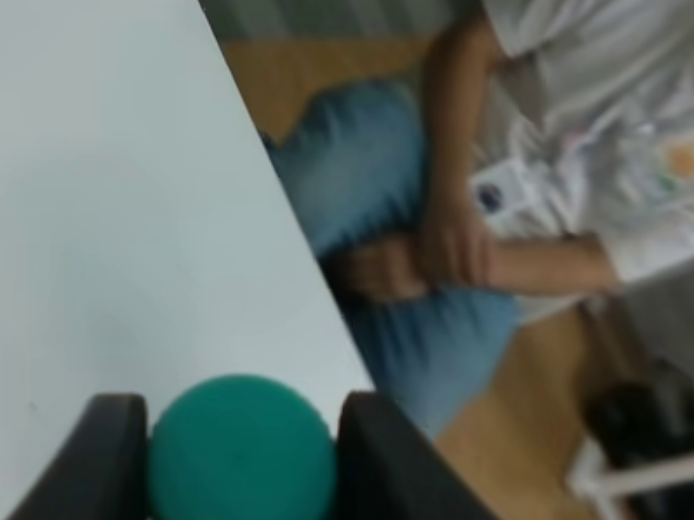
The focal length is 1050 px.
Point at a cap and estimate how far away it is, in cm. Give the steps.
Location: (242, 482)
Edges: (150, 499), (334, 499)
Size in pixels = 334 - 150 = 184 px
Actual size ≈ 1.9 cm
Depth = focal length · actual size / size in pixels = 1050 · 1.9 / 184 = 10.8 cm
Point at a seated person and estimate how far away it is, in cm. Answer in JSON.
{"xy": [569, 136], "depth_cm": 122.0}
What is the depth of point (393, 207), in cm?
116.8
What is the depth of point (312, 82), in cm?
208.7
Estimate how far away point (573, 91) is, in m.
1.22
